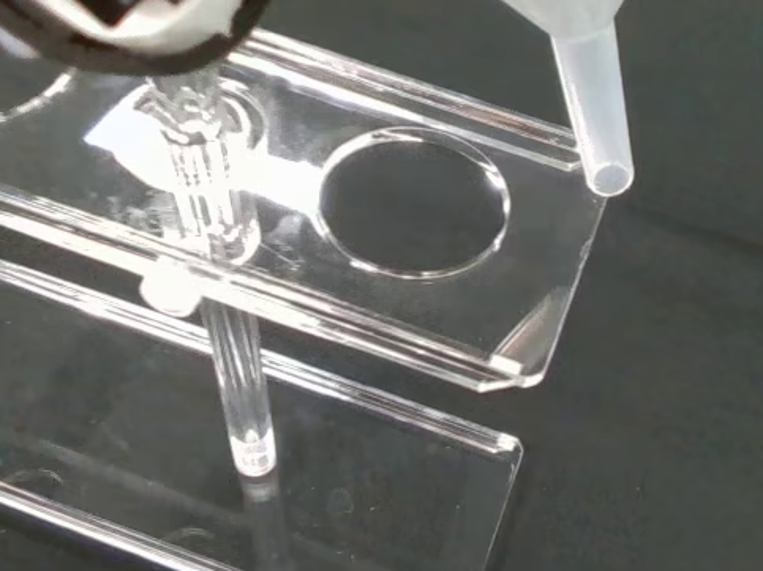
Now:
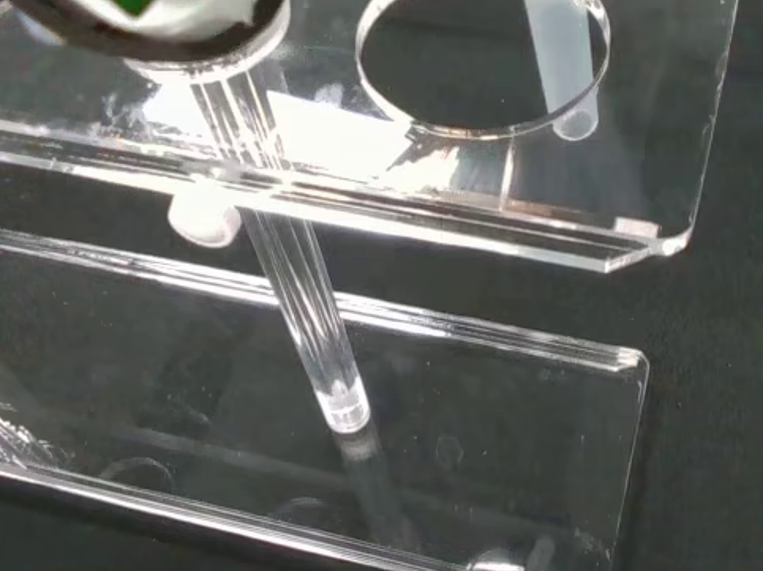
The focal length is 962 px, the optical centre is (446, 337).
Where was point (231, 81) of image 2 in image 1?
[212, 198]
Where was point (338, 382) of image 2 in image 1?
[252, 431]
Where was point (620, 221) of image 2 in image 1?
[494, 357]
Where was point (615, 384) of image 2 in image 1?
[491, 463]
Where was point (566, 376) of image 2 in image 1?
[451, 451]
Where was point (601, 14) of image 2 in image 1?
[502, 187]
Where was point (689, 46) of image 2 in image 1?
[566, 228]
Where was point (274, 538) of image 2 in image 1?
[168, 561]
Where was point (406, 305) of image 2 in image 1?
[320, 369]
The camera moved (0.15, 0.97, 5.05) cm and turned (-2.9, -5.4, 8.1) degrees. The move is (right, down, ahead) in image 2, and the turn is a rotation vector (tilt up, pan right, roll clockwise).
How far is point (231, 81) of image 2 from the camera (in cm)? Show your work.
Match in image 1: (212, 198)
Lens distortion: small
Corrected for the turn = (212, 198) rotated by (2.9, 5.4, -8.1) degrees = (284, 179)
Parallax in y = 179 - 81 = 98 px
Pixels from centre = 179 - 337 = -158 px
Depth = (focal length * move down - pixels from centre * move ahead) / parallax = (962 * 0.97 - (-158) * 5.05) / 98 = (933.14 - (-797.9)) / 98 = 1731.04 / 98 = 17.7 cm
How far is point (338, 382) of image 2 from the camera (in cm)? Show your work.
Match in image 1: (252, 431)
Lens distortion: small
Corrected for the turn = (252, 431) rotated by (2.9, 5.4, -8.1) degrees = (357, 401)
Parallax in x = 357 - 338 = 19 px
Pixels from centre = 357 - 446 = -89 px
Depth = (focal length * move right - pixels from centre * move ahead) / parallax = (962 * 0.15 - (-89) * 5.05) / 19 = (144.3 - (-449.45)) / 19 = 593.75 / 19 = 31.2 cm
